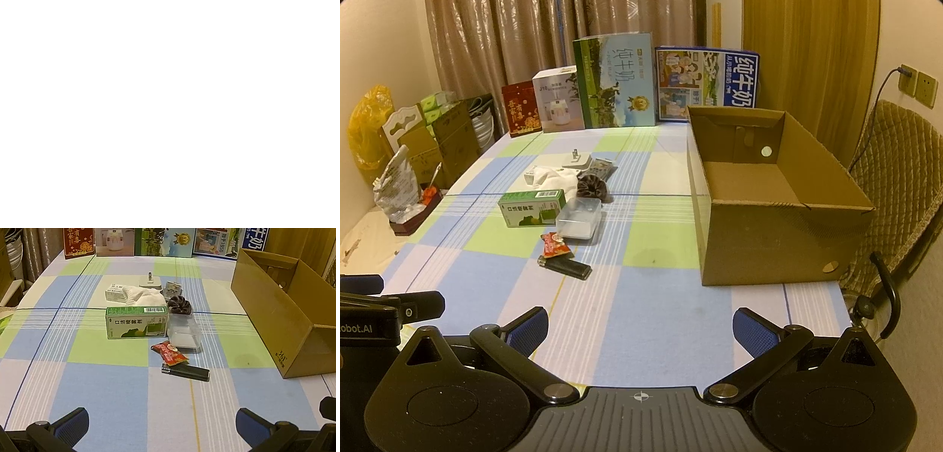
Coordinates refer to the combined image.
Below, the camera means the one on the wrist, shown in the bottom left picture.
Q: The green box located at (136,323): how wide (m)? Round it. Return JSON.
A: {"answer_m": 0.06}
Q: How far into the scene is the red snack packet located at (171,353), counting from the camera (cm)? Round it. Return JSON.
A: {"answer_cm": 39}
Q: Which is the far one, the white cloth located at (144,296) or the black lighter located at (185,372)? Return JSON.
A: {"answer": "white cloth"}
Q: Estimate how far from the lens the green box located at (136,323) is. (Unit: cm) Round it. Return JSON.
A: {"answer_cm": 41}
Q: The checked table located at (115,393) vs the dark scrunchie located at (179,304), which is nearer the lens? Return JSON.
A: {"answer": "checked table"}
